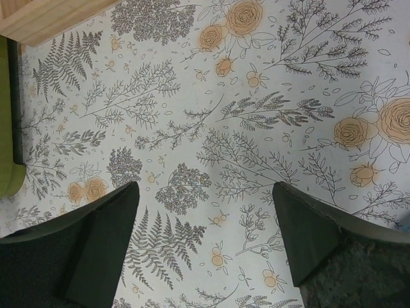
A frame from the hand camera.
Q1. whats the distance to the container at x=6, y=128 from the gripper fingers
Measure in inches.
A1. 15

